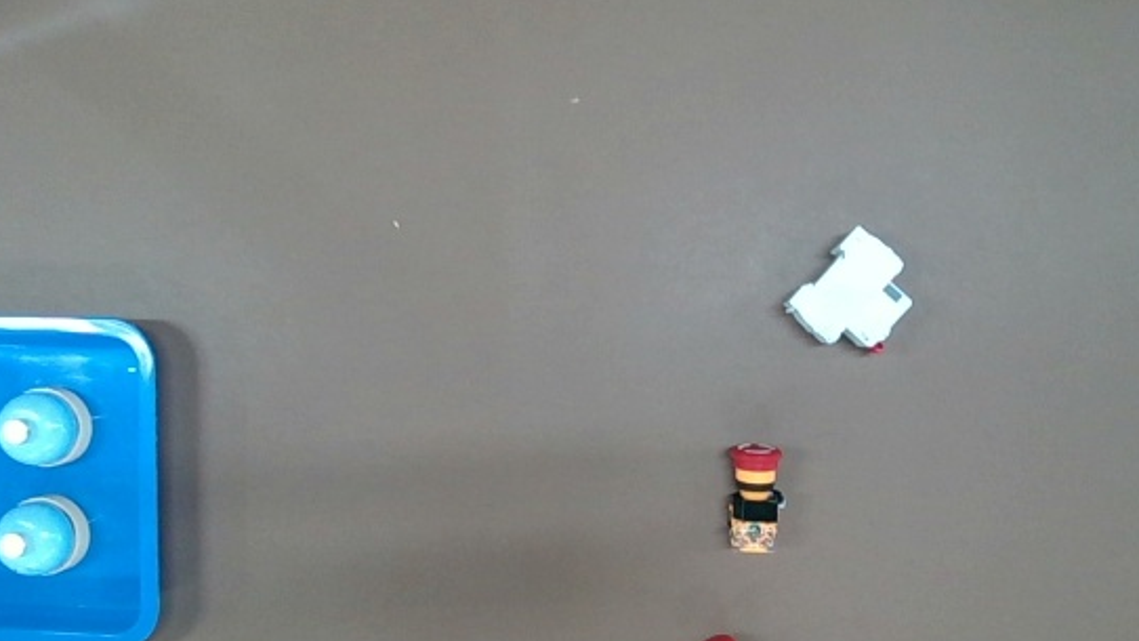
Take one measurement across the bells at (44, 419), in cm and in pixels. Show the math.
Real span ≈ 6.3 cm
Edges: (44, 387), (44, 467)
Span in pixels = 467 - 387 = 80 px
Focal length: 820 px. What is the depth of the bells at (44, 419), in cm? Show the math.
Depth = focal length * real span / span in pixels = 820 * 6.3 / 80 = 64.6 cm
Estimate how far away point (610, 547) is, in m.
0.639
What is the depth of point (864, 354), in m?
0.616
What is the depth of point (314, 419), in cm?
64.8
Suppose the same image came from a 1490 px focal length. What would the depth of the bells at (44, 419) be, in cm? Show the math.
Depth = focal length * real span / span in pixels = 1490 * 6.3 / 80 = 117.3 cm
